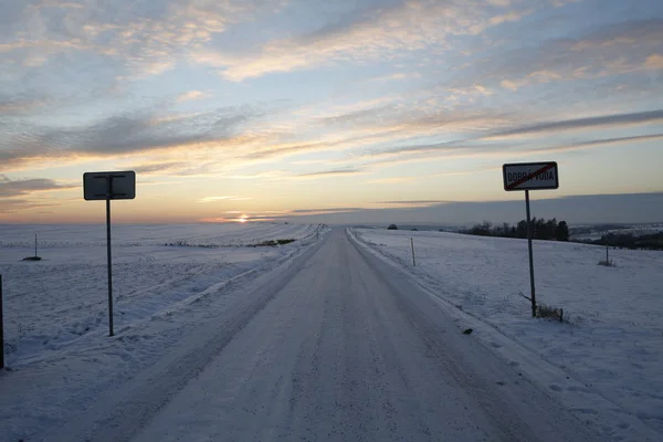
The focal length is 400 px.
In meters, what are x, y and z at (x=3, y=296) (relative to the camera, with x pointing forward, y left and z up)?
(13.53, 11.16, -2.58)

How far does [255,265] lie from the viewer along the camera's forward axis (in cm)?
2161

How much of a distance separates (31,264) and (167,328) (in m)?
22.2

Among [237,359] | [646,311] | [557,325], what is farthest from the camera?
[646,311]

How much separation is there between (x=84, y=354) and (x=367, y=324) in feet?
17.1

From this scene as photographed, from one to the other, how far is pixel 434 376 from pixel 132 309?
341 inches

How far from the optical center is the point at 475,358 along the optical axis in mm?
6199

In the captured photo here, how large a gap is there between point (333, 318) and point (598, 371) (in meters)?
4.91

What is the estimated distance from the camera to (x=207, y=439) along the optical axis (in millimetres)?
3924

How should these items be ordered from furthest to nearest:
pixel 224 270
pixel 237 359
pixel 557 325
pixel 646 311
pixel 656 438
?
pixel 224 270, pixel 646 311, pixel 557 325, pixel 237 359, pixel 656 438

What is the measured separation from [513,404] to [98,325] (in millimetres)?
8984

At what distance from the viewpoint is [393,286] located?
1327 centimetres

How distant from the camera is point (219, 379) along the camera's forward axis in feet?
17.9

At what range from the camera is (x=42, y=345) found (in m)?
7.93

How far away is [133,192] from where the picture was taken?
807 cm

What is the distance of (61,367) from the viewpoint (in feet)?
20.5

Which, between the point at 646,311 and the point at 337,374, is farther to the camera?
the point at 646,311

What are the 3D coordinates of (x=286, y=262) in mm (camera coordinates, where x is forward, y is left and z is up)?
(22344, 2518, -2331)

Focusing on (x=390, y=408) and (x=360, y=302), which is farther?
(x=360, y=302)

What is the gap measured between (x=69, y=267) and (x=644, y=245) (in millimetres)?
57941

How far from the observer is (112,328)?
319 inches

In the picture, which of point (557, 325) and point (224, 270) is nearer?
point (557, 325)

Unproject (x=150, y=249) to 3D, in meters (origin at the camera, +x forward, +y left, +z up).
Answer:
(37.00, 16.83, -2.62)
